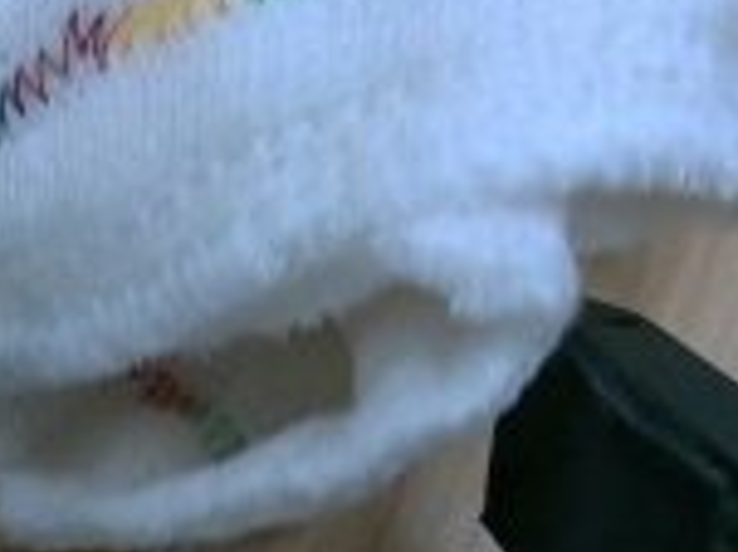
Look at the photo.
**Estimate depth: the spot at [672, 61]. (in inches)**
~3.4 in

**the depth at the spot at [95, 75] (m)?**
~0.091 m

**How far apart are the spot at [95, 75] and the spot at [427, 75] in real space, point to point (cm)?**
~2.8 cm

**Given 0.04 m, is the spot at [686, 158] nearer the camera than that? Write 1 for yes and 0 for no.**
0

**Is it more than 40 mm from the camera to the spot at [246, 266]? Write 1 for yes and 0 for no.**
1

